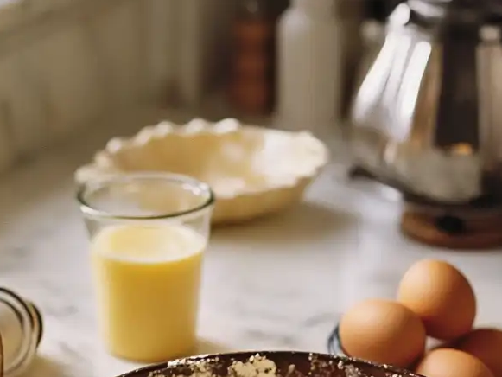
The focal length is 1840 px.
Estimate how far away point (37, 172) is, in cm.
151.5
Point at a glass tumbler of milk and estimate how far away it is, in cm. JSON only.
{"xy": [148, 261], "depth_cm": 117.9}
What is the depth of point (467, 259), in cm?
136.7
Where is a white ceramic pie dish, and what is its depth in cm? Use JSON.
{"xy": [219, 163], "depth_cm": 148.2}
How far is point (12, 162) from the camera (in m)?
1.523
